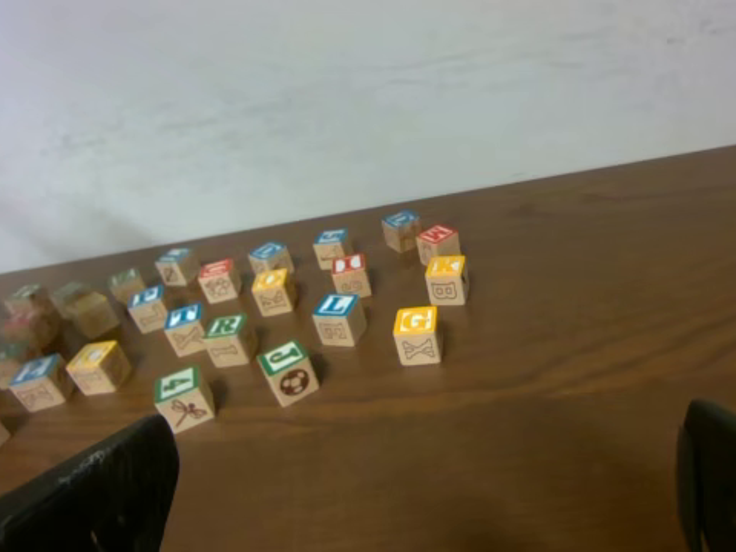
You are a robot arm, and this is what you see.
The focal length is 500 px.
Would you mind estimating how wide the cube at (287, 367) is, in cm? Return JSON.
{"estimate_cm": 3.1}

